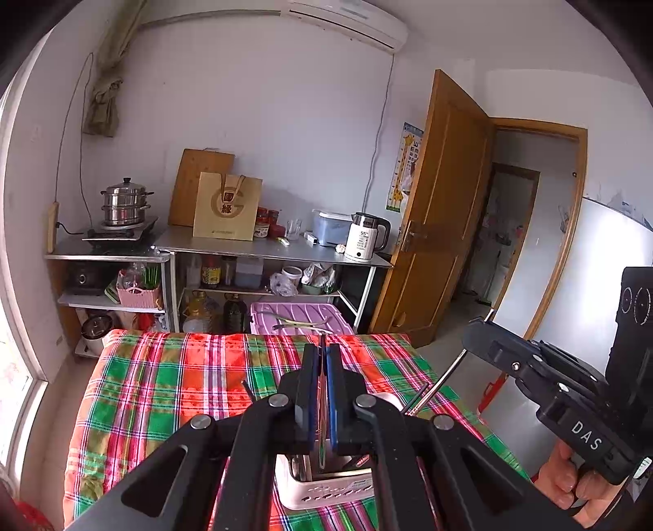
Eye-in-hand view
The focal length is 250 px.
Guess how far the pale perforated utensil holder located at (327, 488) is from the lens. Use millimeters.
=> About 217 mm from the camera.
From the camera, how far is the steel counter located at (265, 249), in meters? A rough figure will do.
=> Looks like 1.15 m.
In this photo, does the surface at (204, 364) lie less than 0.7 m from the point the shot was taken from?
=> yes
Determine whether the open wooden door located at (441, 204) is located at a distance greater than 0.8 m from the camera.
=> yes
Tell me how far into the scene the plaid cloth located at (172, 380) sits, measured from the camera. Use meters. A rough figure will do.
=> The depth is 0.38 m.
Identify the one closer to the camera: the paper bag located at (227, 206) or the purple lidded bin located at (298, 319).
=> The paper bag, by the look of it.
